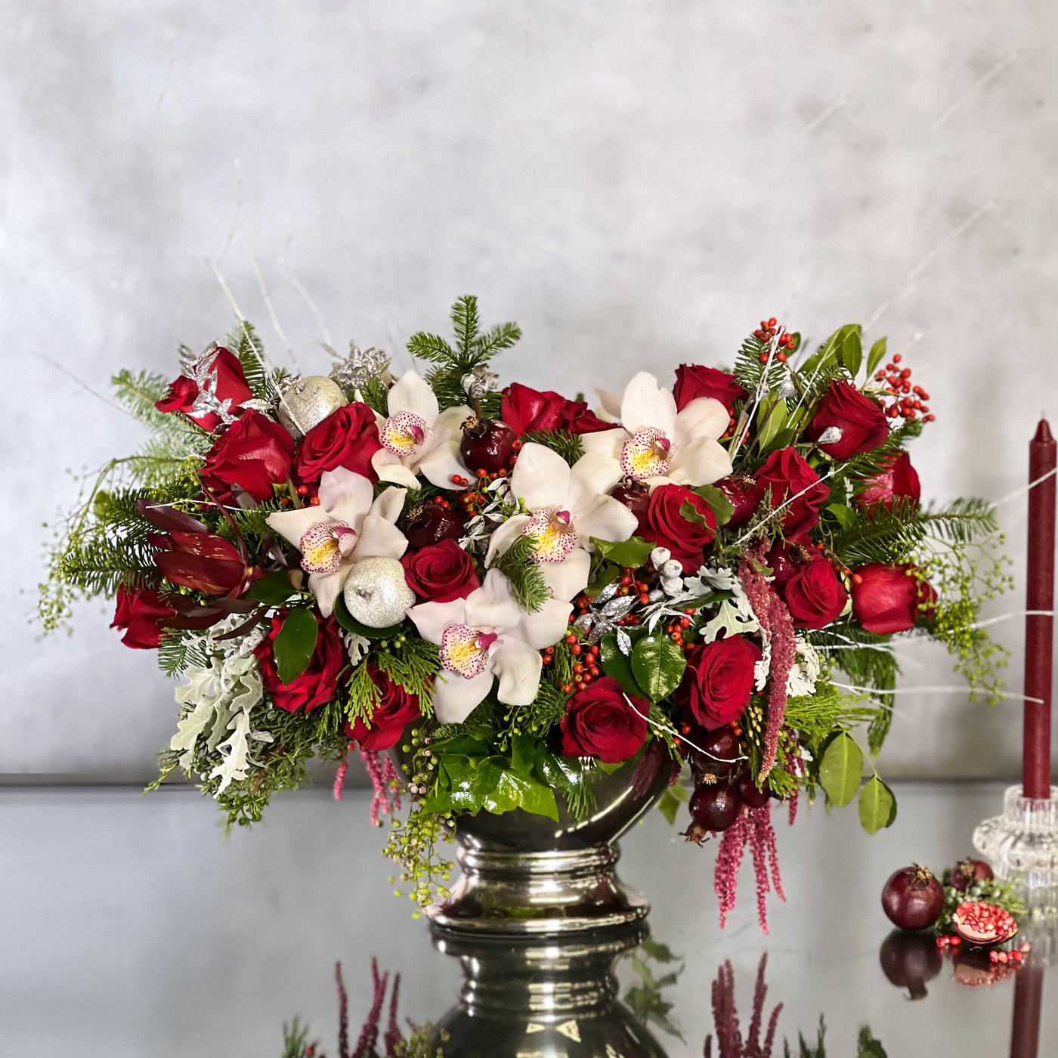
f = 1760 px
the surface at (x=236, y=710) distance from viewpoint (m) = 1.30
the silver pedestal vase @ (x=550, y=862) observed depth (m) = 1.44
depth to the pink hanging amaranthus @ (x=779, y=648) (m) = 1.31
